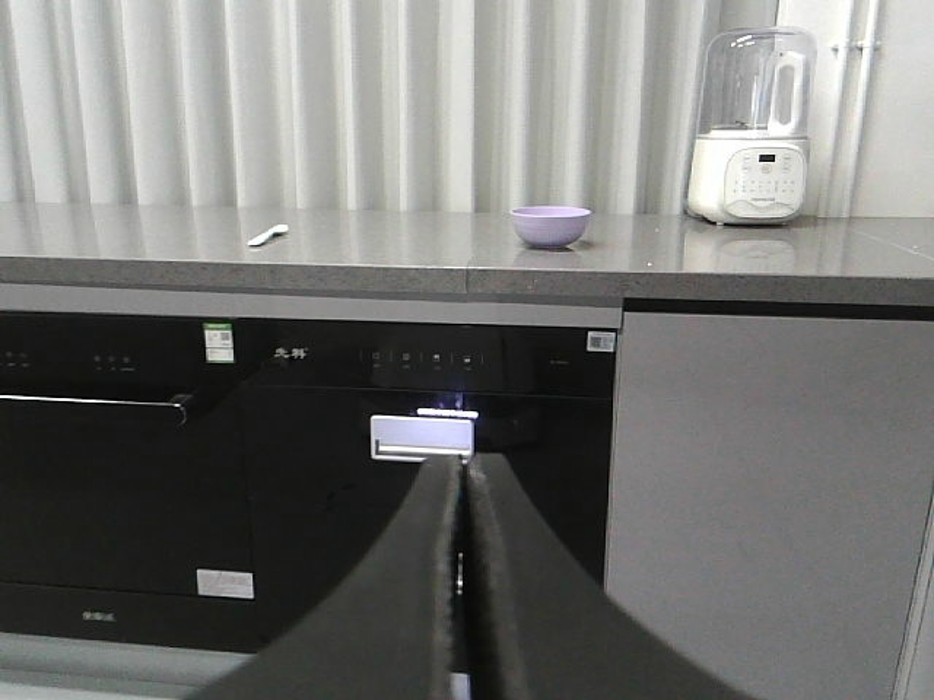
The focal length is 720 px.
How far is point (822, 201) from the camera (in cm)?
153.2
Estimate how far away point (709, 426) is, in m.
1.050
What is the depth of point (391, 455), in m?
1.128
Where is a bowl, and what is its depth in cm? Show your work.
Pixel: (546, 226)
Edge pixels: (514, 226), (585, 226)
Size in the image = 585 - 514 = 71 px
True size ≈ 11.7 cm
Distance from the camera = focal length · true size / size in the image = 720 · 11.7 / 71 = 118.6 cm
